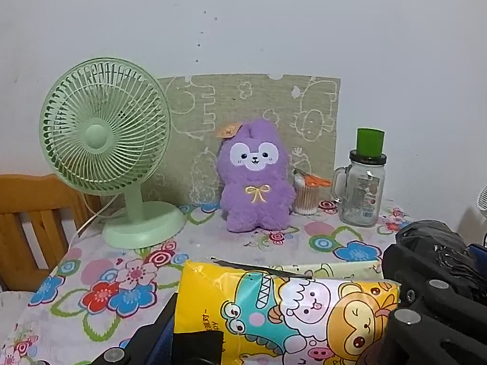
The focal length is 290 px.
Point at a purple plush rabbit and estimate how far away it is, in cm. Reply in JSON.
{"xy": [255, 180], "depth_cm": 51.0}
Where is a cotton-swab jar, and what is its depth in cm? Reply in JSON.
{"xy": [307, 193], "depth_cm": 57.5}
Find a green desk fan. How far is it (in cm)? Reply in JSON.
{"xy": [105, 148], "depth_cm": 34.5}
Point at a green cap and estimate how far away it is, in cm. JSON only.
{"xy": [369, 142], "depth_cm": 49.1}
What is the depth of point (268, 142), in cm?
54.3
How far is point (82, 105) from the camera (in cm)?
31.2
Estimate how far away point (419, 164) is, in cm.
66.9
